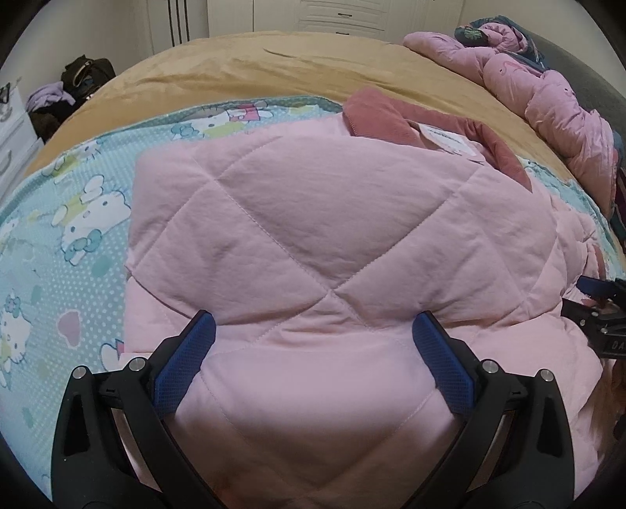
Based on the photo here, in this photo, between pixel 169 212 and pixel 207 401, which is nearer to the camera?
pixel 207 401

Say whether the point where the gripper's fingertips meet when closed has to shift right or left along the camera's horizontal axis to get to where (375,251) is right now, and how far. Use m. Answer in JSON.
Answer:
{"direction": "right", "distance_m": 0.026}

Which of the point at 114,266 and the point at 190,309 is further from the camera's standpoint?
the point at 114,266

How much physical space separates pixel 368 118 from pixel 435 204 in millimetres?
107

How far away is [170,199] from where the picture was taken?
0.108m

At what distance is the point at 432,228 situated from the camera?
0.096 m

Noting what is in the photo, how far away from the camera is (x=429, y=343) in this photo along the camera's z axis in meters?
0.087

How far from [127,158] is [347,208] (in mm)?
252

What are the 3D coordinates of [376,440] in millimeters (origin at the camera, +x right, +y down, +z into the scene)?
(25, 75, 70)

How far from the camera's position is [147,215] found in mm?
109

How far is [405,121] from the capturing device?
0.549ft

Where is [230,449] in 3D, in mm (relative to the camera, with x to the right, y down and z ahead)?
(-32, 78, 66)

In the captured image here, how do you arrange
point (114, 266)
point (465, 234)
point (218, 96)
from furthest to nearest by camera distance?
point (218, 96)
point (114, 266)
point (465, 234)

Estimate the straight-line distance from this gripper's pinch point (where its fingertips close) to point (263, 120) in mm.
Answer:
212

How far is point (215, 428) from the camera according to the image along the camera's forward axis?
6.8cm

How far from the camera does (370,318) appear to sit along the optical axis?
10.1 cm

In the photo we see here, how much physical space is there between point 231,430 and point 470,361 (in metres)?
0.092

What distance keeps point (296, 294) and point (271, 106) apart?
247 millimetres

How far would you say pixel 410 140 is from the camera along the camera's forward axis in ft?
0.515

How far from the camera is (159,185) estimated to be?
0.360ft

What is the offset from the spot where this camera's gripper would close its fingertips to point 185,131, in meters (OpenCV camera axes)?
(-0.144, -0.168, 0.092)

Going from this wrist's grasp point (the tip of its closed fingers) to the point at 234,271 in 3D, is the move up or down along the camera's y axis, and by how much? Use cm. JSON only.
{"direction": "up", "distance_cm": 2.5}

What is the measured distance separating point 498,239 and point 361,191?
0.075 metres

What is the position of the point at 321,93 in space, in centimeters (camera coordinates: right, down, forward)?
(1.2, -22.0, 29.0)

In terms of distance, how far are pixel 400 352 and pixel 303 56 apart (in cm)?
65.3

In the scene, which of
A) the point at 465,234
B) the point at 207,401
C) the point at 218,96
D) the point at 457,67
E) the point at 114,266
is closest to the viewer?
the point at 207,401

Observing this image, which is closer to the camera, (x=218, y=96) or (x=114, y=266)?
(x=114, y=266)
